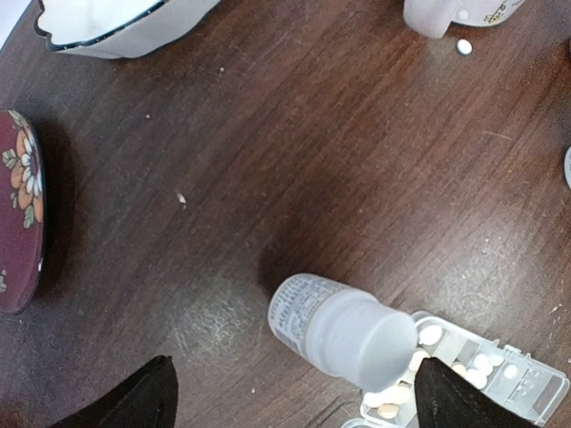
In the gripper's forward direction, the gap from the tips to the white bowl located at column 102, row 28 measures 111 mm.
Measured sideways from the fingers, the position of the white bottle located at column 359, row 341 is 18 mm to the right.
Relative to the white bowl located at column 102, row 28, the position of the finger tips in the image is lower.
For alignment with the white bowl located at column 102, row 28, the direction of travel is left.
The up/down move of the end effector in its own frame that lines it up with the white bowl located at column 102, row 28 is 143 mm up.
